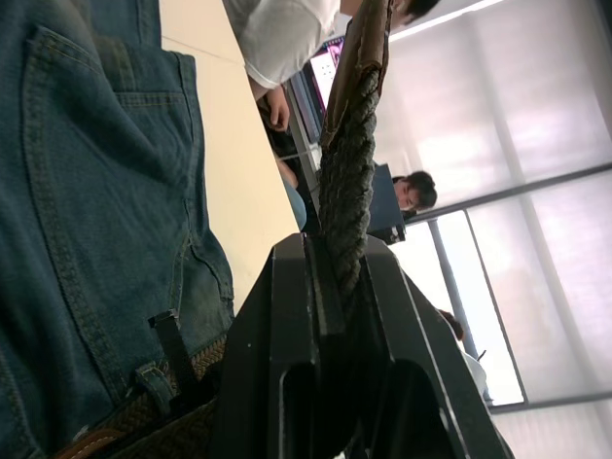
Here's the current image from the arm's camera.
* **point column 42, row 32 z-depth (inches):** 8.2
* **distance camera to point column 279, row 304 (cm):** 6.3
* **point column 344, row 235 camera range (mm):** 70
